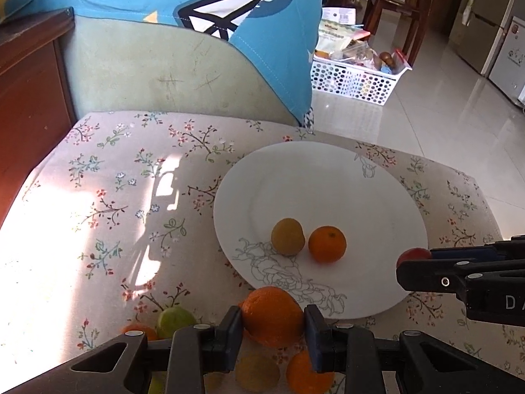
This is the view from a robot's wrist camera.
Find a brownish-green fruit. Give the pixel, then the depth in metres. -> (x=287, y=236), 0.249 m
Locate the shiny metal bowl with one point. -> Not found.
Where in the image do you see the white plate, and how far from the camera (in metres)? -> (x=358, y=199), 0.314 m
